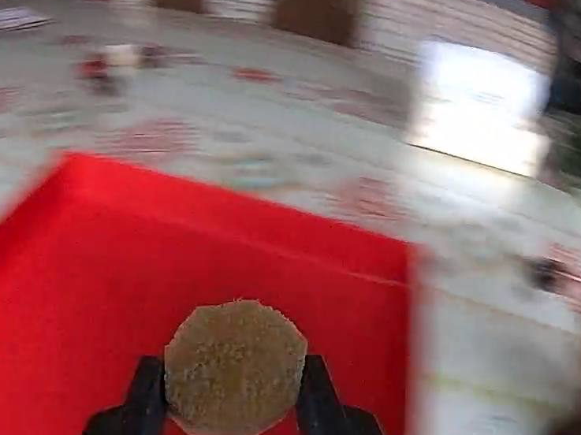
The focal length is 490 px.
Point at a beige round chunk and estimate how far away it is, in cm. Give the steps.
Location: (235, 357)
Opposite edges: (164, 358), (300, 381)
Apparent size = sqrt((300 - 164)^2 + (381 - 358)^2) = 138 px
Actual size ≈ 3.3 cm
Distance from the camera = focal length * actual size / apparent size = 490 * 3.3 / 138 = 11.7 cm
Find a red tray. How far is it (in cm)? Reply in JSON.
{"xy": [29, 339], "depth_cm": 23.0}
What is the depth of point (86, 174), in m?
0.314
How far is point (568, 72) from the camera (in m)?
3.110
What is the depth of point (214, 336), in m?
0.115
